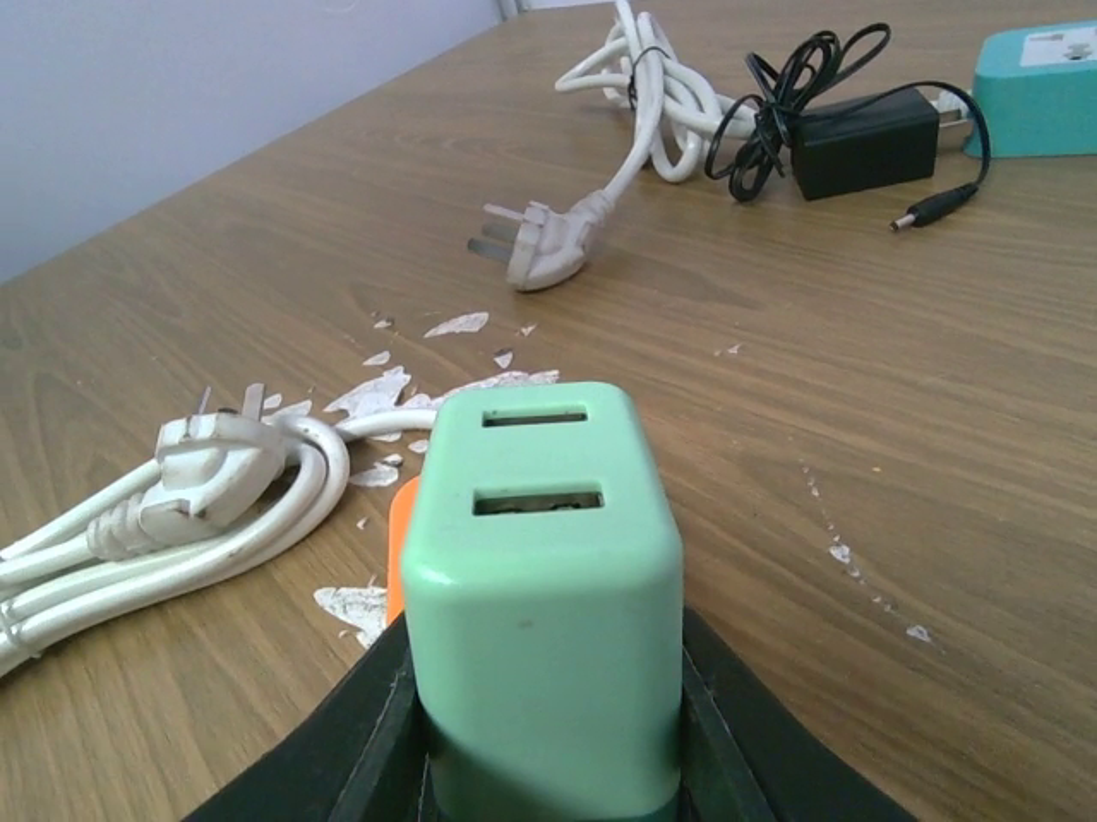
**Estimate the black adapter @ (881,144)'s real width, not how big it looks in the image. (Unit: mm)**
36 mm.

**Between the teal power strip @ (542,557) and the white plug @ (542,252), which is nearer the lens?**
The teal power strip.

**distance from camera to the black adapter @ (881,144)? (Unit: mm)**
255 mm.

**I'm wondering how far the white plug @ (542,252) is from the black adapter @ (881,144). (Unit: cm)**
13.6 cm.

